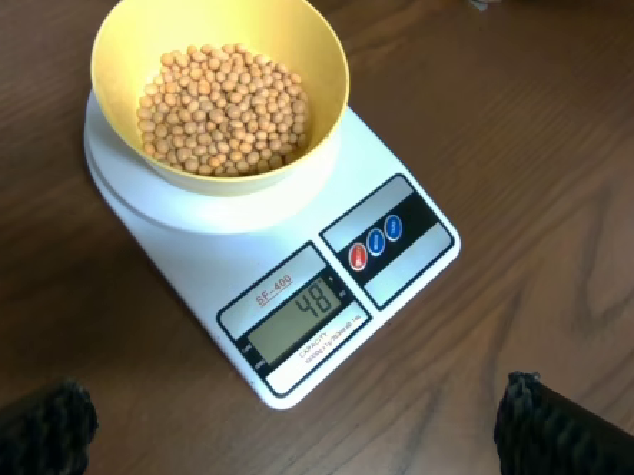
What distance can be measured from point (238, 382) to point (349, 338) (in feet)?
0.214

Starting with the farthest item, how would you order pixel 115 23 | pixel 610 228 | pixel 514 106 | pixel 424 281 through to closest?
1. pixel 514 106
2. pixel 610 228
3. pixel 424 281
4. pixel 115 23

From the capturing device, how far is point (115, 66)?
22.0cm

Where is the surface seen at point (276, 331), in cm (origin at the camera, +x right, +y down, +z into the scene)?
(-2.1, 4.9, 24.4)

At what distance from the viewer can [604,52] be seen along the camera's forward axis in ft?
1.293

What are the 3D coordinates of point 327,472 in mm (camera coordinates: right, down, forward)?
(5, 124, 242)

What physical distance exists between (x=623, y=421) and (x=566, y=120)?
0.214m

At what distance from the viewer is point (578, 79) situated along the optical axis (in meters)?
0.377

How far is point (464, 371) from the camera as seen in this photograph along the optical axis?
275 mm

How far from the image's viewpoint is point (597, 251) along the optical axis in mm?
323

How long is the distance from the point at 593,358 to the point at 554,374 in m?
0.030

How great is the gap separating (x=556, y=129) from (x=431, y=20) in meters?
0.127

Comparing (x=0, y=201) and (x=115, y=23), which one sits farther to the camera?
(x=0, y=201)

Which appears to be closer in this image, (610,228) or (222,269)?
(222,269)

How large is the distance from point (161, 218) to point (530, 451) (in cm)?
20.0

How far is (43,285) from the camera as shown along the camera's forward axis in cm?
24.8

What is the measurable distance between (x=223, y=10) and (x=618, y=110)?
31.3 cm

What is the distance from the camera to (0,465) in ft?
0.236

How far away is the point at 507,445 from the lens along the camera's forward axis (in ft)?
0.331

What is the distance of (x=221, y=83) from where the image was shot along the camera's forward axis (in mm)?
256

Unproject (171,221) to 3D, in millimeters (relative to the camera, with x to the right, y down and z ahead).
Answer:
(-77, -9, 242)

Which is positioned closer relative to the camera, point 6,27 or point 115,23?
point 115,23

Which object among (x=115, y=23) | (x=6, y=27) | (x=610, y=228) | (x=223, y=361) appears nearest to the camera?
(x=115, y=23)
